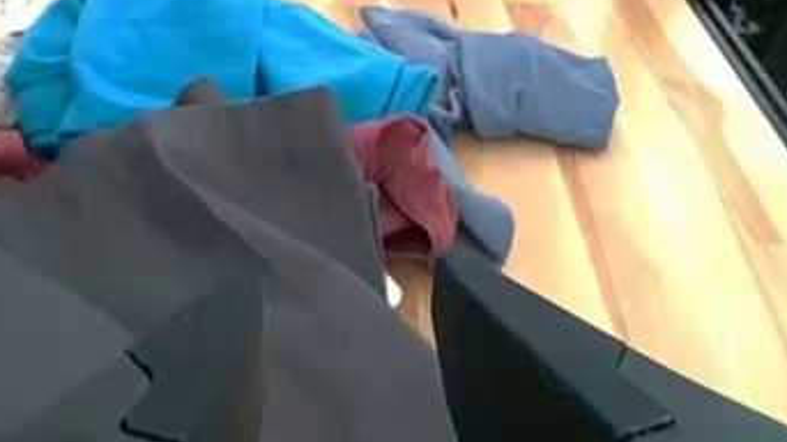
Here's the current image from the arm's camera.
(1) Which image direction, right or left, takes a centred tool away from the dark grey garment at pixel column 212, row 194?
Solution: Right
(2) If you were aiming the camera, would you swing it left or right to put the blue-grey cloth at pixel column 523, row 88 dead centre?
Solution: Right
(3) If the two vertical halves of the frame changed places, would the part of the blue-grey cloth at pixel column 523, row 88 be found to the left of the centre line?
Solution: Yes
